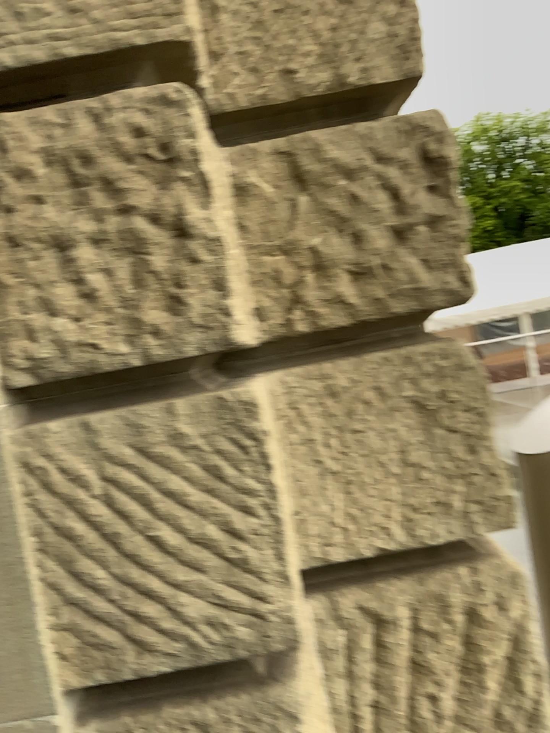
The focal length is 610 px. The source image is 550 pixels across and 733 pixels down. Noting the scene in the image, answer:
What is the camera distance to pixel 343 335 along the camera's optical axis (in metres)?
1.44

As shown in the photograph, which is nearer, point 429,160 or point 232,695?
point 232,695

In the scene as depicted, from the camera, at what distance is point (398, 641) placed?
1.36 metres

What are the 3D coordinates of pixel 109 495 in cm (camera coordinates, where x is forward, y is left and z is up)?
(101, 27, -21)

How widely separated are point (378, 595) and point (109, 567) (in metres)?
0.64

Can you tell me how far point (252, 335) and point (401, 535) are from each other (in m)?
0.59

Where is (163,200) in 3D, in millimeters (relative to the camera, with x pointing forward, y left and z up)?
(986, 181, 264)

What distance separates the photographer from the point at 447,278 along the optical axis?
52.4 inches

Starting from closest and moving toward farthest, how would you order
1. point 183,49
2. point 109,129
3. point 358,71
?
point 109,129 → point 183,49 → point 358,71

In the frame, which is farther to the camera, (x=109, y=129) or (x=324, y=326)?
(x=324, y=326)

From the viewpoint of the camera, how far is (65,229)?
99 centimetres

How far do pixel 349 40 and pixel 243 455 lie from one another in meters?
0.93

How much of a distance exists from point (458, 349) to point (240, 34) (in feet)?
2.76

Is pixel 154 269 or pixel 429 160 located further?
pixel 429 160

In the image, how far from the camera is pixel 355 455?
54.0 inches

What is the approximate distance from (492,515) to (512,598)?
19 cm

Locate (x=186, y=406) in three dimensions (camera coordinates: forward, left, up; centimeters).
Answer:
(100, 15, -7)

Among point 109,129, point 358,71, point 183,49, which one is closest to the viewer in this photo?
point 109,129

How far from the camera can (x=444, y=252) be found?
1.33m

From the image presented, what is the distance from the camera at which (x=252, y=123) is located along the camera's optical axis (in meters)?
1.40

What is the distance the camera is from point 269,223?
1.35 m

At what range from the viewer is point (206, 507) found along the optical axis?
1.00 m

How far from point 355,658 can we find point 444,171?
3.59 ft
